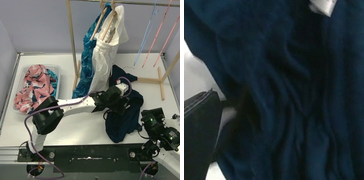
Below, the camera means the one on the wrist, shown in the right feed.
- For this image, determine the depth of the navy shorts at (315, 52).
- 19.9 centimeters.
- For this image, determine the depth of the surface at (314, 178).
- 21.9 centimeters.
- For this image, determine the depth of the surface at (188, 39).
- 19.7 centimeters.
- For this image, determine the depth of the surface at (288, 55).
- 19.2 centimeters.
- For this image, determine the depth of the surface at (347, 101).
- 19.2 centimeters.
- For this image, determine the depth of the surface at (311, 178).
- 21.9 centimeters.
